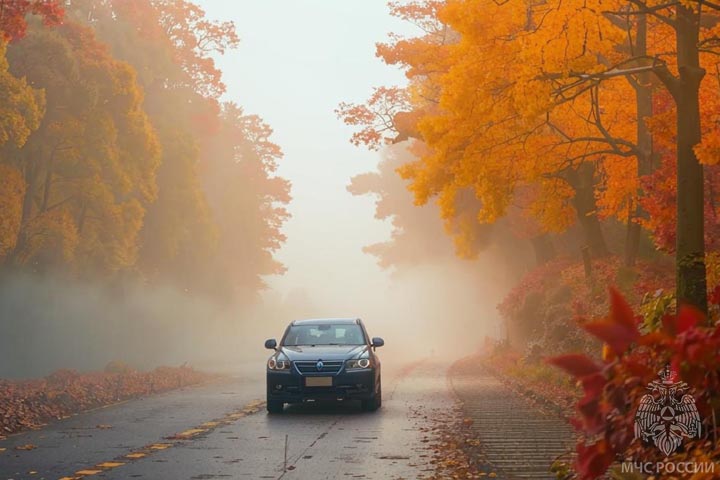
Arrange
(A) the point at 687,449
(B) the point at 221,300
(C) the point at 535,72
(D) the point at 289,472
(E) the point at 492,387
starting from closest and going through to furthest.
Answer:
(A) the point at 687,449
(D) the point at 289,472
(C) the point at 535,72
(E) the point at 492,387
(B) the point at 221,300

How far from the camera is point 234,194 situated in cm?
5303

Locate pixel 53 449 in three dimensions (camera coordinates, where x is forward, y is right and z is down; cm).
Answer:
(1210, -388, 266)

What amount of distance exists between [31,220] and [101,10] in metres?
11.0

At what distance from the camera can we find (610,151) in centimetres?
2264

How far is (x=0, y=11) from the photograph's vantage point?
20.1 m

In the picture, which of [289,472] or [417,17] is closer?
[289,472]

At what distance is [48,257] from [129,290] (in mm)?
11227

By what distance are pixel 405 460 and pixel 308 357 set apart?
22.0 feet

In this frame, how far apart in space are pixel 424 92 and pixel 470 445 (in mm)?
21087

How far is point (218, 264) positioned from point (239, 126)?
9.74 m

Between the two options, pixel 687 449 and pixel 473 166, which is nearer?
pixel 687 449

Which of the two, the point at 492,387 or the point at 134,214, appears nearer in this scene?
the point at 492,387

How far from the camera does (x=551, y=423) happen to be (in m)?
14.9

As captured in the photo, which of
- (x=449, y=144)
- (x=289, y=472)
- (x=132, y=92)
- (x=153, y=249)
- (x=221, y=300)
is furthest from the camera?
(x=221, y=300)

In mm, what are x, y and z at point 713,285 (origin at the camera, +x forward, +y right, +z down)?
(16484, 6102, 785)

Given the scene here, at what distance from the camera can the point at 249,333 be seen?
261 ft

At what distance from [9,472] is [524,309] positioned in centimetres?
2653

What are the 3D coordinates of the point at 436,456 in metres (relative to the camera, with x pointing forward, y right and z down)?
(11.23, 0.90, 2.55)

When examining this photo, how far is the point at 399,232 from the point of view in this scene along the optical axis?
70.8 m

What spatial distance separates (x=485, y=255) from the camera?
181 ft

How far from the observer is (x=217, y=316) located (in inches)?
2323

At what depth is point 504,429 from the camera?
1409cm
